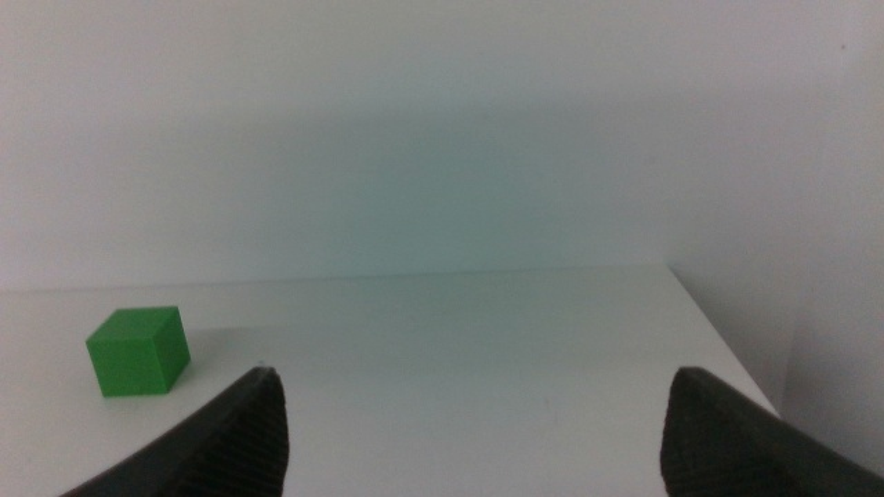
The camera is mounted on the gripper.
The range from the camera to the green cube is 47.1 cm.
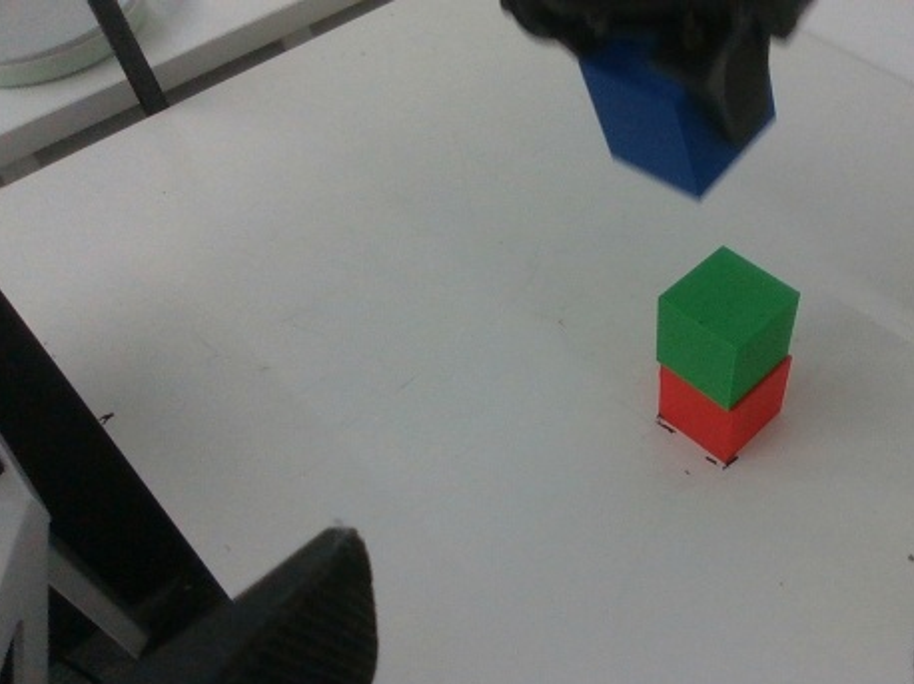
The range from the camera to the green cube at [725, 310] is 43.1 cm.
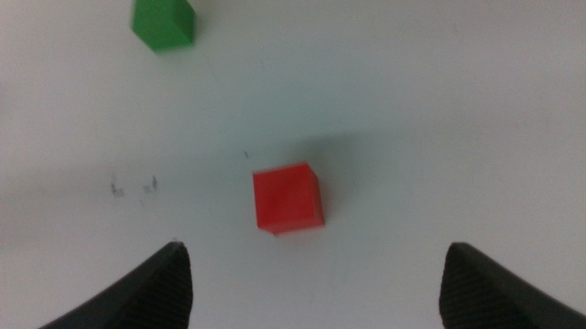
The range from the camera to the red cube at [287, 199] is 34.2 cm.
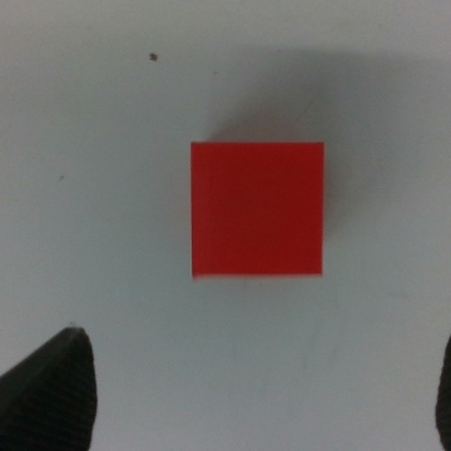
The range from the camera to the red cube is 20.5 cm.
